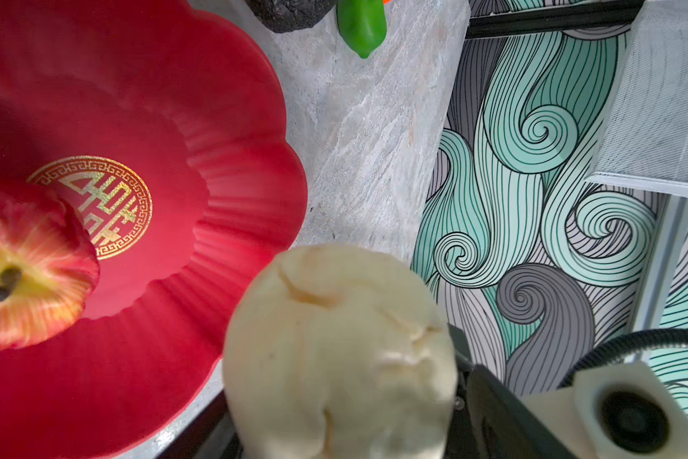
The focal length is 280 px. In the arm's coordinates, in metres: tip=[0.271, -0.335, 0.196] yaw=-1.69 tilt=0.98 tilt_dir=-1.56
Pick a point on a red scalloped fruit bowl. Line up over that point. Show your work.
Red scalloped fruit bowl: at (128, 102)
Where the gripper would land: (137, 242)
Gap right in the picture ~ 0.014 m, after correcting for the viewing angle (in raw pixels, the point is left of the landing spot)
Gap up in the picture ~ 0.083 m
Picture right, in the arm's axes = (cos(yaw), sin(yaw)) = (cos(-1.69), sin(-1.69)) = (-0.119, -0.993)
Picture up, in the arm's axes = (-sin(yaw), cos(yaw)) = (0.993, -0.119)
Move = gap right * picture right + gap up * picture up = 0.014 * (-0.119, -0.993) + 0.083 * (0.993, -0.119) = (0.081, -0.024) m
Target = tip + move = (0.271, -0.335) + (0.081, -0.024) = (0.352, -0.359) m
Distance to move = sqrt(0.081**2 + (-0.024)**2) = 0.084 m
Lined up to begin with (within 0.02 m)? 0.084 >= 0.02, so no
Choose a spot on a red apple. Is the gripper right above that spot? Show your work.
Red apple: at (34, 252)
Where the gripper would land: (137, 242)
Gap right in the picture ~ -0.048 m
Gap up in the picture ~ 0.032 m, after correcting for the viewing angle (in raw pixels, the point is below the landing spot)
Picture right, in the arm's axes = (cos(yaw), sin(yaw)) = (cos(-1.69), sin(-1.69)) = (-0.119, -0.993)
Picture up, in the arm's axes = (-sin(yaw), cos(yaw)) = (0.993, -0.119)
Move = gap right * picture right + gap up * picture up = -0.048 * (-0.119, -0.993) + 0.032 * (0.993, -0.119) = (0.037, 0.044) m
Target = tip + move = (0.271, -0.335) + (0.037, 0.044) = (0.308, -0.291) m
Distance to move = sqrt(0.037**2 + 0.044**2) = 0.057 m
Lined up (within 0.02 m)? 0.057 >= 0.02, so no
